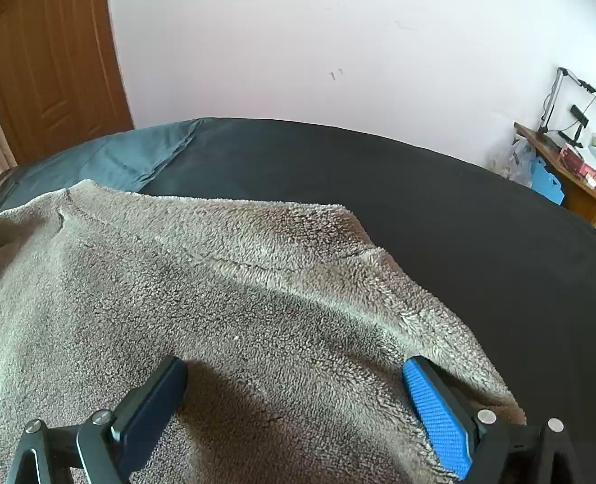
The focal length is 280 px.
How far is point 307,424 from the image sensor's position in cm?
8.8

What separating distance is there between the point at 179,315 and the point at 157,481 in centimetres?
7.5

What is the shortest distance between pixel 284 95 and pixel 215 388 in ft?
4.531

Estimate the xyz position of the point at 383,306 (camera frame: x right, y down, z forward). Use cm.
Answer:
(3.6, 2.6, 11.1)

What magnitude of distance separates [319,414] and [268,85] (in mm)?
1400

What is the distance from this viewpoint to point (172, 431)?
0.081 metres

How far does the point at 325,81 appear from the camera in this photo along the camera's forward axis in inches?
45.70

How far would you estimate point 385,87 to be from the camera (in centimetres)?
112.3

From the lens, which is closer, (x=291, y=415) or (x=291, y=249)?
(x=291, y=415)

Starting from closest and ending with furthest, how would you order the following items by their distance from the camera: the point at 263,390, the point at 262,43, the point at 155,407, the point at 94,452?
the point at 94,452
the point at 155,407
the point at 263,390
the point at 262,43

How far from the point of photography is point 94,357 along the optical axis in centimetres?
10.0

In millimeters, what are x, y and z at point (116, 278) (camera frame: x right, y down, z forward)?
(-97, 17, 127)

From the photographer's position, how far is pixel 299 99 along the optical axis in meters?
1.246

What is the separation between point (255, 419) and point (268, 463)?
18mm

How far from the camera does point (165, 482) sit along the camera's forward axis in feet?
0.220

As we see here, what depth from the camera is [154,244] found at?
13.8cm

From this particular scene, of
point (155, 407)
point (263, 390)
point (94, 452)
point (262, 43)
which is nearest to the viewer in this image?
point (94, 452)

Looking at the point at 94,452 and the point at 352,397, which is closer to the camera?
the point at 94,452

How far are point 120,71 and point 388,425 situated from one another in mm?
1847

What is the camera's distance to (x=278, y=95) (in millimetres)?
1244

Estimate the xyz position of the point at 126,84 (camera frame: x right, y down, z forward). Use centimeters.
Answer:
(-95.7, -95.3, 121.2)

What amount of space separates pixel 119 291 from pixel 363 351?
12.3 centimetres

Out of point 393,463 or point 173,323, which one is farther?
point 173,323
